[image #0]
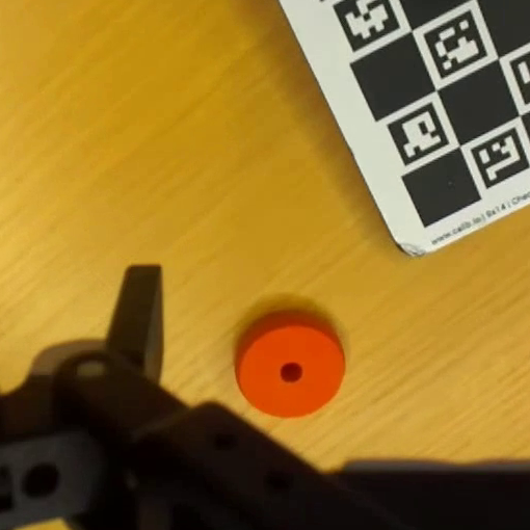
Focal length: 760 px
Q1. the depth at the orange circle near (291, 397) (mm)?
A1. Its depth is about 254 millimeters.

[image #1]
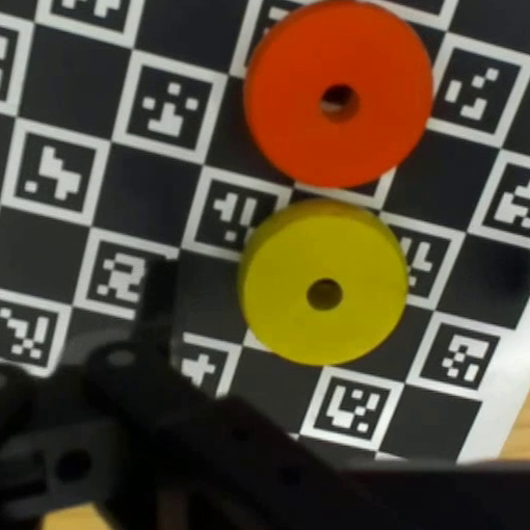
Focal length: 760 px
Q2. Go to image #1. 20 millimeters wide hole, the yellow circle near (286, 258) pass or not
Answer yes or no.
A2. No

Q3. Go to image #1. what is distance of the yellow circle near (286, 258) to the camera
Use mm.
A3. It's roughly 159 millimeters from the lens.

